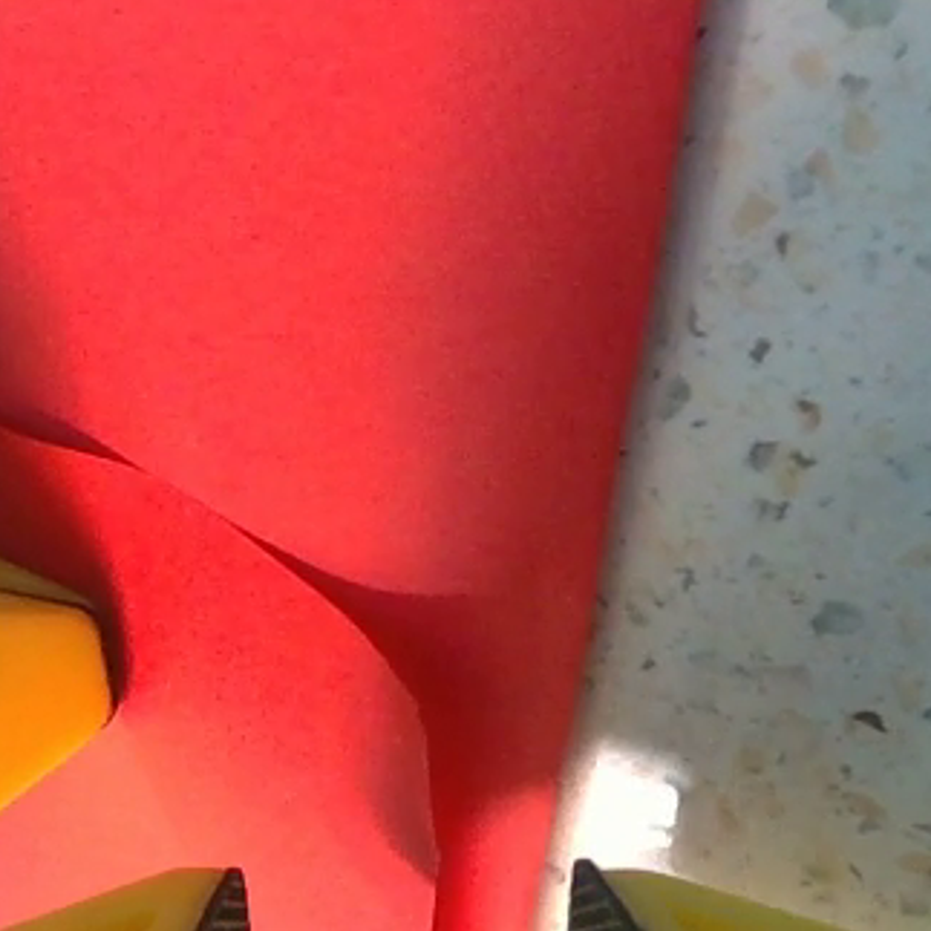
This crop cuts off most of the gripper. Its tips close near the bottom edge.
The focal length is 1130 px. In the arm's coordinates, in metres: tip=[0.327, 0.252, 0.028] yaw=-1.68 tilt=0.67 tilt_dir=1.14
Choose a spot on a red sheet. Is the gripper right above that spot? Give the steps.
Red sheet: pixel (315, 82)
Going straight down, the gripper lands at: (526, 827)
Error right in the image ≈ -0.023 m
Error up in the image ≈ 0.068 m
Image right, in the arm's axes = (cos(yaw), sin(yaw)) = (cos(-1.68), sin(-1.68)) = (-0.109, -0.994)
Image up, in the arm's axes = (-sin(yaw), cos(yaw)) = (0.994, -0.109)
Move = error right × image right + error up × image up = -0.023 × (-0.109, -0.994) + 0.068 × (0.994, -0.109) = (0.070, 0.015) m
Goal = tip + move = (0.327, 0.252) + (0.070, 0.015) = (0.397, 0.267) m
Length of the move = √(0.070² + 0.015²) = 0.072 m
Lined up (within 0.02 m)? 0.072 ≥ 0.02, so no
